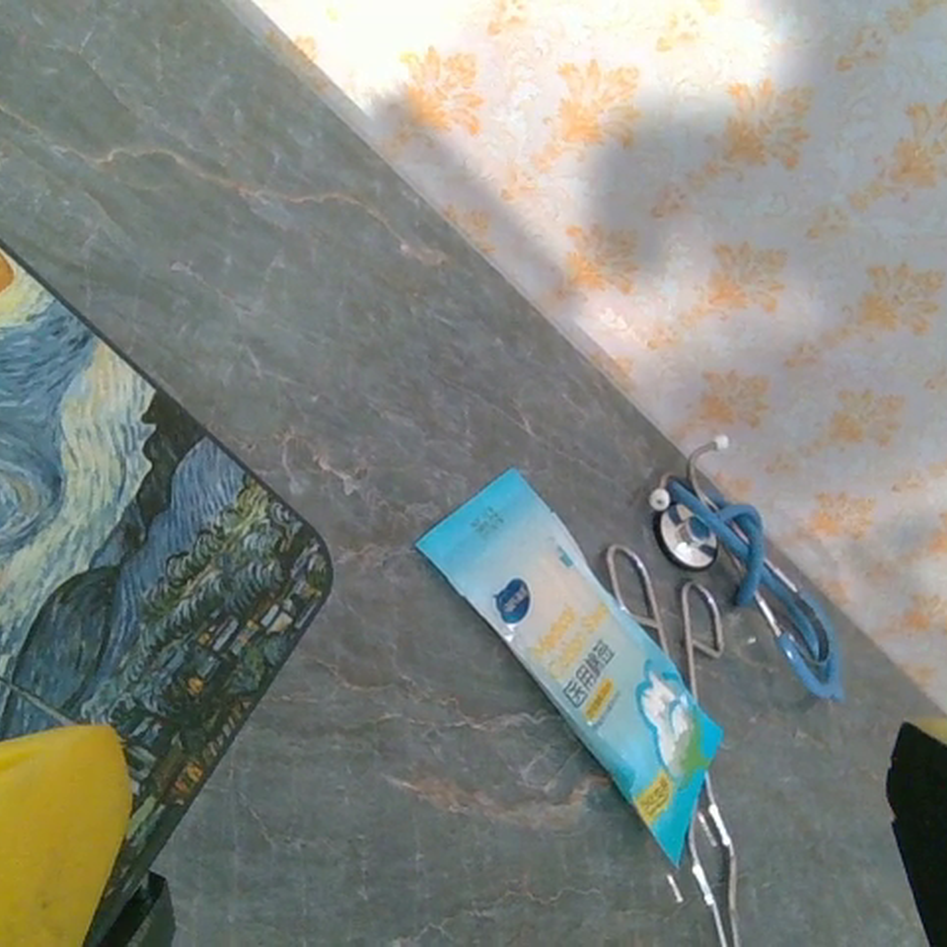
> Setting something down next to the swirling starry night at 50,533 but not between the blue-and-white foil packet at 567,671 and the swirling starry night at 50,533, which side of the swirling starry night at 50,533 should it go, left or right?
Left
> Which way should a wrist camera swing, left or right, to re-center its view from the swirling starry night at 50,533 to the blue-and-white foil packet at 567,671?
Right
> If a function returns true when its first argument is farther from the camera, does `check(the blue-and-white foil packet at 567,671, the swirling starry night at 50,533)` return true?
Yes
